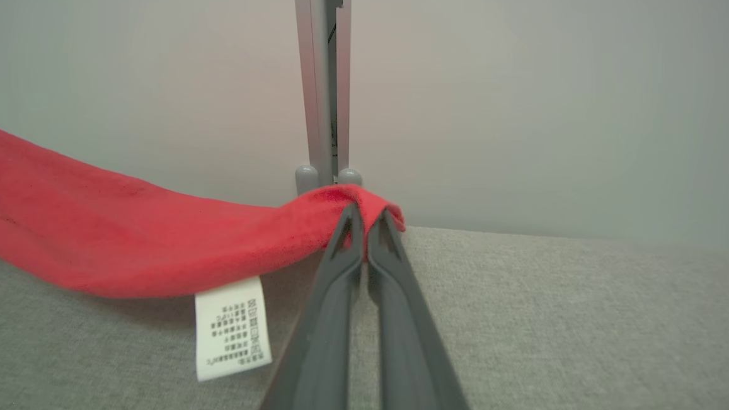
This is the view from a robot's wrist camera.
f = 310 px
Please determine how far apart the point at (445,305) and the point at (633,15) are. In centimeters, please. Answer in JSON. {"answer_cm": 39.2}
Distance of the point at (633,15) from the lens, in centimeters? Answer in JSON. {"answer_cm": 31.6}
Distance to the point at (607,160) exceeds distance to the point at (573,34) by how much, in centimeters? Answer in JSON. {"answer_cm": 9.1}
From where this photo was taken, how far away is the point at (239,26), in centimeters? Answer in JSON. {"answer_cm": 37.7}
